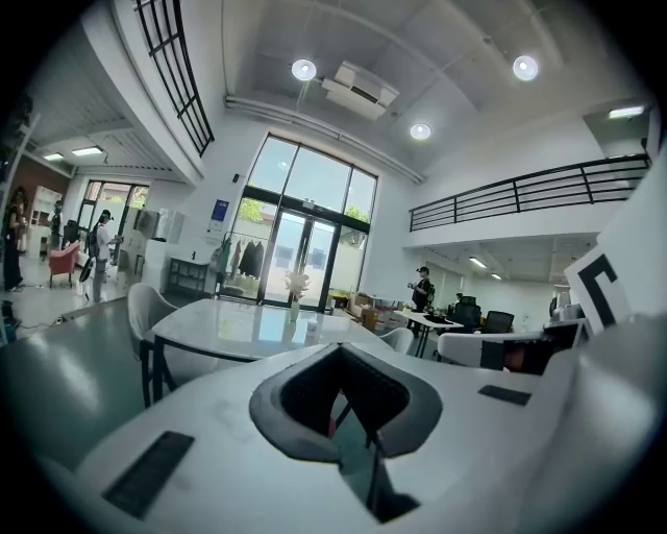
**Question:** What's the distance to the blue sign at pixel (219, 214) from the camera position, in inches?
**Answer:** 108.2 in

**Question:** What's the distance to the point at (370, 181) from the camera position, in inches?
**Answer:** 178.6 in

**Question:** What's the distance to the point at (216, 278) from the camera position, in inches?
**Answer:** 108.6 in

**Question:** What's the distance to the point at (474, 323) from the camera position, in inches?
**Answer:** 83.2 in

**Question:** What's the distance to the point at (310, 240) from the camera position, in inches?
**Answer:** 150.2 in

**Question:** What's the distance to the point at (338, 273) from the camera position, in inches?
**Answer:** 162.7 in

